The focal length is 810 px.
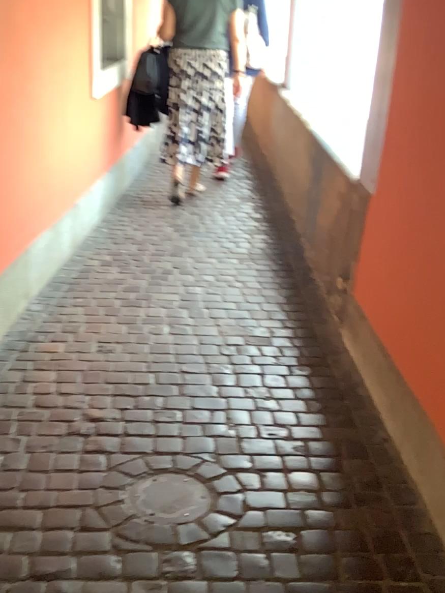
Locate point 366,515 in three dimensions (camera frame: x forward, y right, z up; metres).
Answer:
(2.34, 0.41, -0.63)

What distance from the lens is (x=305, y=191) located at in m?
4.48

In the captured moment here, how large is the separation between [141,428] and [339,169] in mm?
1505

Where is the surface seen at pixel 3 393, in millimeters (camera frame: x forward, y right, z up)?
(2875, -789, -353)

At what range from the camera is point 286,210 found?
4977 millimetres

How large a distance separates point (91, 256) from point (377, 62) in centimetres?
188

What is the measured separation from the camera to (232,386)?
3022mm

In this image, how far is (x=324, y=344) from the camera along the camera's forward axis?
11.2ft

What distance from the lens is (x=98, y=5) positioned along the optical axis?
4.81 metres

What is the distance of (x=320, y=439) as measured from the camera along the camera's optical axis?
2.72 meters

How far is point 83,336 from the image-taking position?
11.0ft

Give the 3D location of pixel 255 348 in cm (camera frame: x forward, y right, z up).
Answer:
(334, 14, -21)

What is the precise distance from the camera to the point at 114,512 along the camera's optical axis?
7.50 feet

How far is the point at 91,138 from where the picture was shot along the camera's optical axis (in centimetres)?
484
